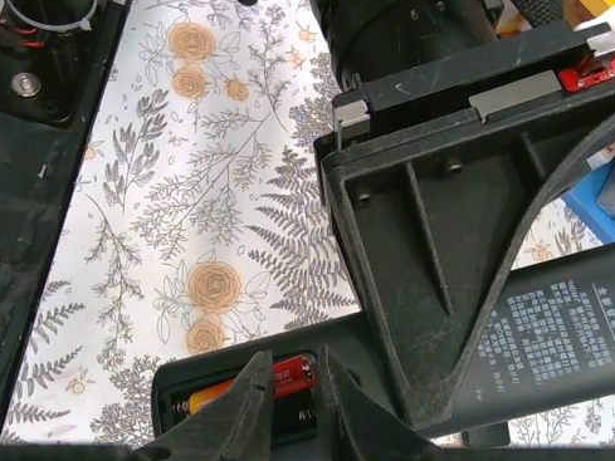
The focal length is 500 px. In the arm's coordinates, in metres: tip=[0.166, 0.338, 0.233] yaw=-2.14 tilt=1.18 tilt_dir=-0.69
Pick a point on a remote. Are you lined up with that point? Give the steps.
Remote: at (601, 343)
Going straight down, the gripper lands at: (287, 366)
Error right in the picture ≈ 0.089 m
Error up in the picture ≈ 0.005 m
Picture right, in the arm's axes = (cos(yaw), sin(yaw)) = (cos(-2.14), sin(-2.14)) = (-0.539, -0.842)
Picture up, in the arm's axes = (-sin(yaw), cos(yaw)) = (0.842, -0.539)
Move = error right * picture right + error up * picture up = 0.089 * (-0.539, -0.842) + 0.005 * (0.842, -0.539) = (-0.044, -0.078) m
Target = tip + move = (0.166, 0.338) + (-0.044, -0.078) = (0.122, 0.260) m
Length of the move = sqrt((-0.044)^2 + (-0.078)^2) = 0.090 m
Lined up (within 0.02 m)? 0.090 >= 0.02, so no
